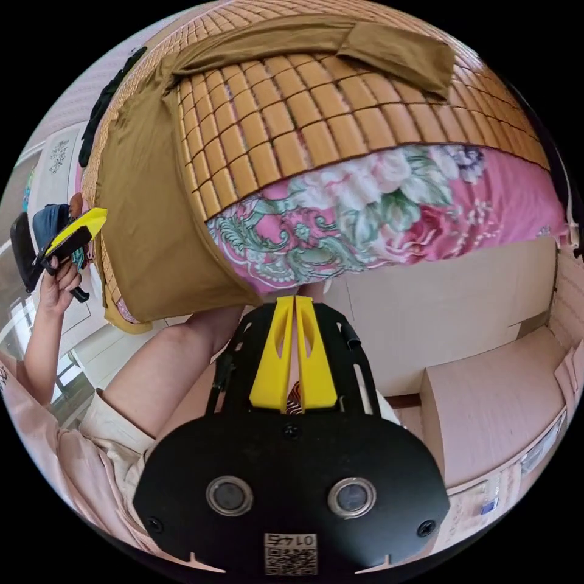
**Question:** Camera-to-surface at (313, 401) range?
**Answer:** Roughly 2.3 inches.

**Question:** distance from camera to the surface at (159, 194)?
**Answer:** Roughly 6.2 inches.

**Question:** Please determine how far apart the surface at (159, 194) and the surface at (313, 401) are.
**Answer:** Roughly 10.5 inches.

